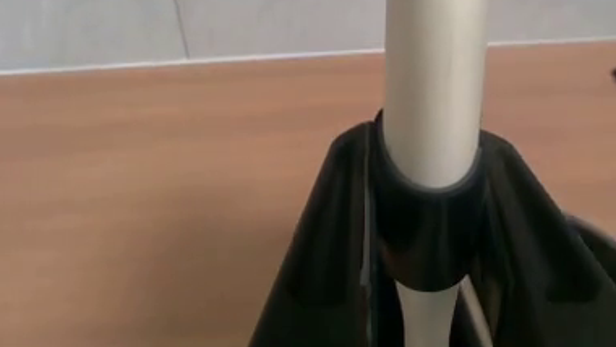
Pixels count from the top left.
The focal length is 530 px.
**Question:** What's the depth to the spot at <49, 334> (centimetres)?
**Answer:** 38.5 cm

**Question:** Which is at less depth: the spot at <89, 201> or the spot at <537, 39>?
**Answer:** the spot at <89, 201>

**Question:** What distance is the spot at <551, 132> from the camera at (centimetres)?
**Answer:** 55.4 cm

